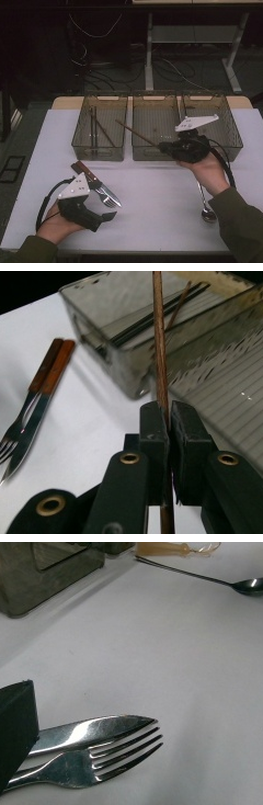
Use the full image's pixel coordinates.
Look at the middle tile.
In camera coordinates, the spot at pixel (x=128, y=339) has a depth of 33.9 cm.
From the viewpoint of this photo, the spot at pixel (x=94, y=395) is 28.8 cm away.
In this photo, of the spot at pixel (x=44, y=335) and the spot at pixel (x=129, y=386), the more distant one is the spot at pixel (x=44, y=335).
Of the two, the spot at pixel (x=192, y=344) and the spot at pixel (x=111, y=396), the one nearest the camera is the spot at pixel (x=192, y=344).
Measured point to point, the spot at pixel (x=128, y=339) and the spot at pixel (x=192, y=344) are 13.9 cm apart.
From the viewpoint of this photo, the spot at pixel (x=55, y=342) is 33.9 cm away.
